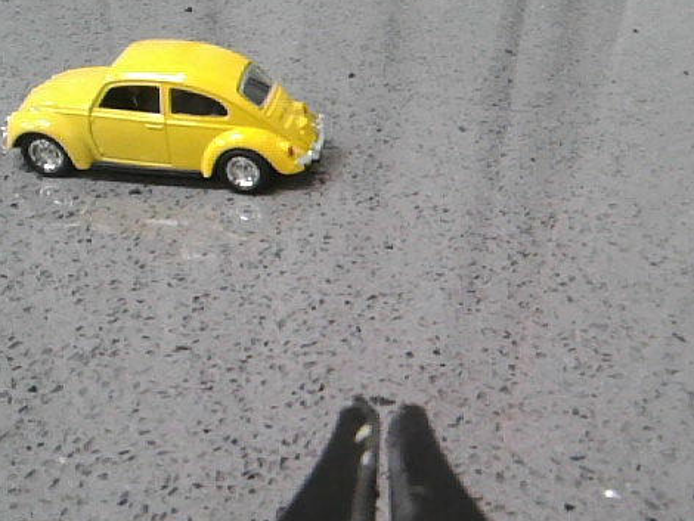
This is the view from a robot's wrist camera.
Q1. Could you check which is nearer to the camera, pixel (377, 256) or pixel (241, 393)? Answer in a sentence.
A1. Pixel (241, 393) sits closer.

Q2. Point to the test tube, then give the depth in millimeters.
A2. The camera can't see the test tube from here.

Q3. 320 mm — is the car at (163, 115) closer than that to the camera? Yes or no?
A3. Yes.

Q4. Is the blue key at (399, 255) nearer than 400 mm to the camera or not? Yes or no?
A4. There isn't a blue key in this view.

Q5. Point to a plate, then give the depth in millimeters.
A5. The camera can't see the plate from here.

